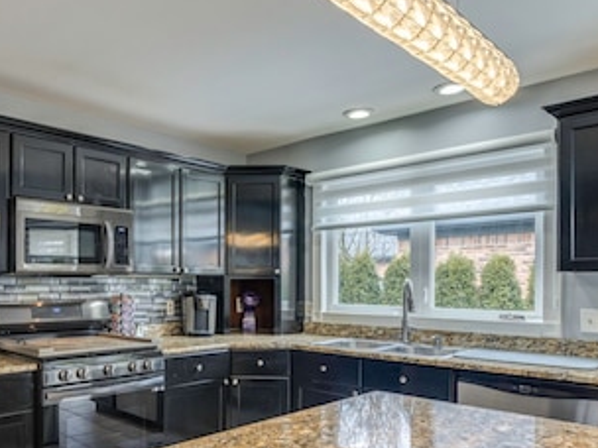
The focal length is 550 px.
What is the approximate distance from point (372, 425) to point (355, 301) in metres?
2.57

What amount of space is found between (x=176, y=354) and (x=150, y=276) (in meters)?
0.79

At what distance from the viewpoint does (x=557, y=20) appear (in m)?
2.75

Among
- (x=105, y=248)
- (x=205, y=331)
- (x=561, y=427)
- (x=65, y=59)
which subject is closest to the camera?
(x=561, y=427)

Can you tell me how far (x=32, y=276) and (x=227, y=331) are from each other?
1598mm

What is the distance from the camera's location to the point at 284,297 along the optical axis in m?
4.13

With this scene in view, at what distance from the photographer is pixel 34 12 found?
86.4 inches

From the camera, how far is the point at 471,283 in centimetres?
370

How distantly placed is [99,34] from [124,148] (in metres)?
1.04

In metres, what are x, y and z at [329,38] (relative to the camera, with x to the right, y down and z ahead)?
(0.10, -0.82, 2.69)

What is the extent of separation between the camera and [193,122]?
387 centimetres

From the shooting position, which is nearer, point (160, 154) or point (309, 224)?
point (160, 154)

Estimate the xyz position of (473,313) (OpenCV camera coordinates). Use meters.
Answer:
(1.01, 0.57, 3.66)

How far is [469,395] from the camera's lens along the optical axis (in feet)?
9.59

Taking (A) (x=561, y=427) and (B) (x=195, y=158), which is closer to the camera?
(A) (x=561, y=427)

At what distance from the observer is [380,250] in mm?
4092

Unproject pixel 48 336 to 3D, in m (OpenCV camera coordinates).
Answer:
(-1.54, 0.69, 3.09)

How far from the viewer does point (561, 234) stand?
3.10m

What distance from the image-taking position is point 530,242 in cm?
357

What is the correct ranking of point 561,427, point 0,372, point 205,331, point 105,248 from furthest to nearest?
point 205,331
point 105,248
point 0,372
point 561,427

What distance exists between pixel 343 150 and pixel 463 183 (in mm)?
882

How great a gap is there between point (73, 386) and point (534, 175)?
278cm

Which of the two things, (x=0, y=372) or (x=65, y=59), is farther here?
(x=65, y=59)
